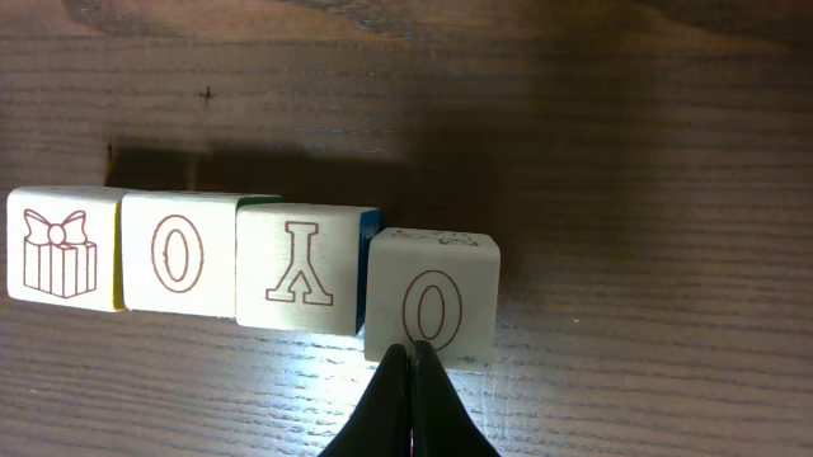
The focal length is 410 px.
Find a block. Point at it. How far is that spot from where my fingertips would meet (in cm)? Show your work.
Where the fingertips would meet: at (401, 378), depth ≈ 9.5 cm
Block: at (302, 241), depth ≈ 9.6 cm
Ahead = object depth − fingertip depth = 9.6 − 9.5 = 0.1 cm
Right of the fingertips ≈ -2.3 cm
Down from the fingertips ≈ -3.1 cm
Distance = √(ahead² + right² + down²) = √(0.1² + (-2.3)² + (-3.1)²) = 3.9 cm
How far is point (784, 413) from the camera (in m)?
0.116
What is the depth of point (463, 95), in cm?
11.8
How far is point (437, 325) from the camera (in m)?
0.093
